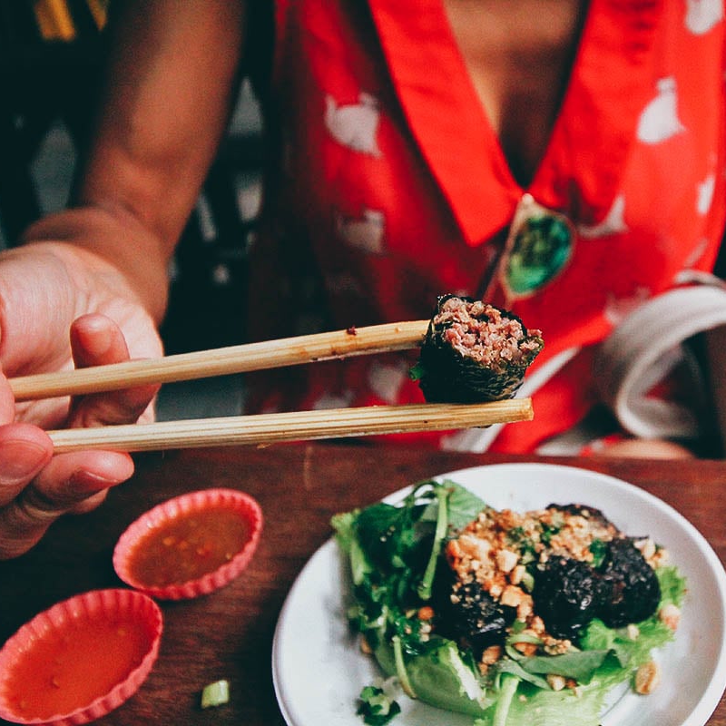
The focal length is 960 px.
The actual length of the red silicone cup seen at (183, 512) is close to 0.06 m.
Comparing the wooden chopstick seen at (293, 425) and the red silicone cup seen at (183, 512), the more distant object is the red silicone cup.
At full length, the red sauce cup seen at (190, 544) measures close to 0.06 m.
